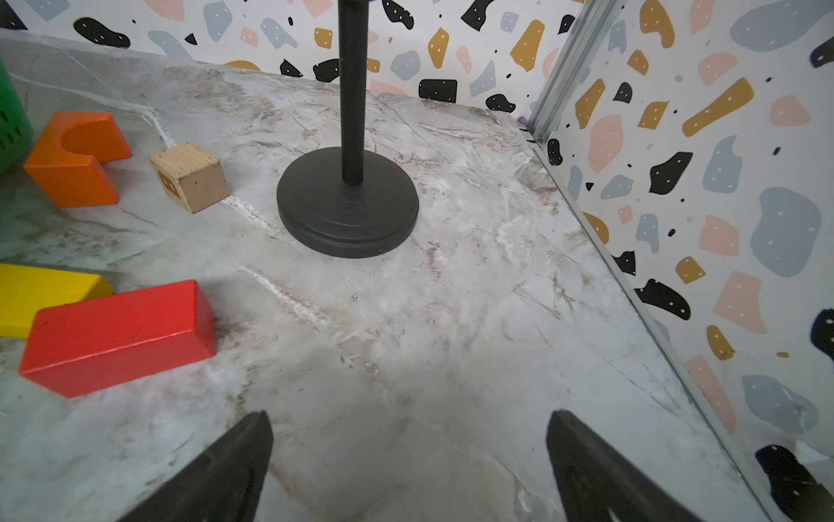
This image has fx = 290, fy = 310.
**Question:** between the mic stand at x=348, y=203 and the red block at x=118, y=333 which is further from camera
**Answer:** The mic stand.

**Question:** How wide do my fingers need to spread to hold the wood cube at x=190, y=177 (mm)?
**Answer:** Approx. 41 millimetres.

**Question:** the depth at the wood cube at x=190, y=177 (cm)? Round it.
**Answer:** Approx. 19 centimetres.

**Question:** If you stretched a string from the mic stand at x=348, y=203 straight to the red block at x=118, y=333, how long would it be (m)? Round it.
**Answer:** Approx. 0.14 metres.

